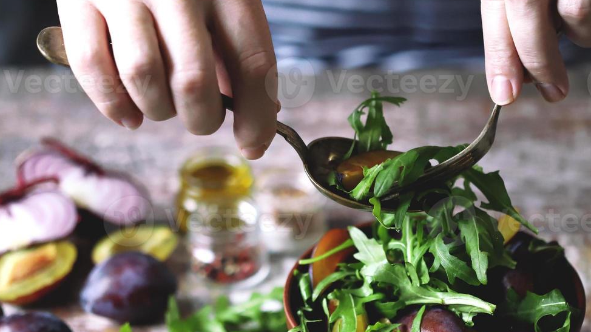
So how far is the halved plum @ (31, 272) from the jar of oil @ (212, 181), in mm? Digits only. 118
